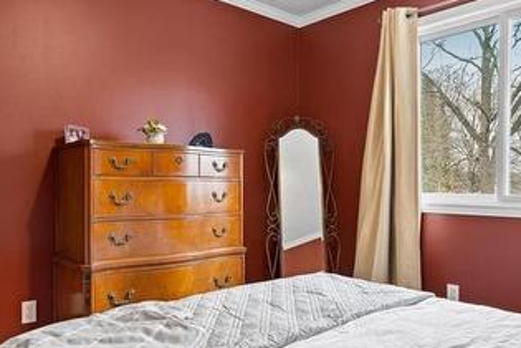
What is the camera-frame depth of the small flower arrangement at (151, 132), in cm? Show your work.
Edges: (138, 131), (167, 131)
True size across the line of sight ≈ 16.6 cm
Size in the image = 167 - 138 = 29 px
Focal length ≈ 480 px
Distance from the camera = focal length · true size / size in the image = 480 · 16.6 / 29 = 274.8 cm
